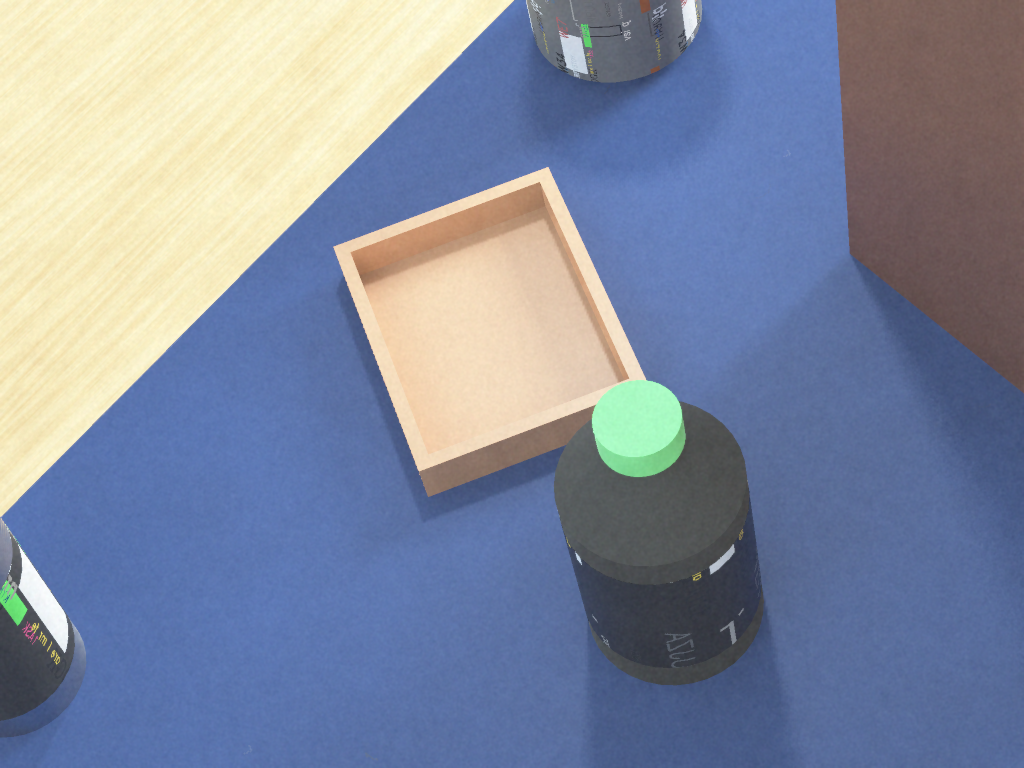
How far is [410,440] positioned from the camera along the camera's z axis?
0.93m

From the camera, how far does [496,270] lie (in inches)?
39.00

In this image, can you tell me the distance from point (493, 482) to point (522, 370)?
5.1 centimetres

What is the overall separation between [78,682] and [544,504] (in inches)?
7.62

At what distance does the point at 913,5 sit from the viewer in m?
0.80

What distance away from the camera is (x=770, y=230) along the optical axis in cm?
98.4

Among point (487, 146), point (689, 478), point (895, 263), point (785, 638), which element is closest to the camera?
point (689, 478)

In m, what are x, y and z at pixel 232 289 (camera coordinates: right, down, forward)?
(-0.119, -0.040, 1.010)

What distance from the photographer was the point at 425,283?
0.99 meters

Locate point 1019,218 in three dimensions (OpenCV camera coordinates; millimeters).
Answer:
(179, -58, 836)

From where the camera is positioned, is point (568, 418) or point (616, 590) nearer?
point (616, 590)

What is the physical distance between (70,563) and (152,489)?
44 millimetres

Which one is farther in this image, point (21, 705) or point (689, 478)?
point (21, 705)

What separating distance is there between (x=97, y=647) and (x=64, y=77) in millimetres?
1394

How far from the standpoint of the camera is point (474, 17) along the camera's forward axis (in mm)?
2200

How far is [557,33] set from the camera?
1.02 meters

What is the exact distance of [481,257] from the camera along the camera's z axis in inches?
39.19
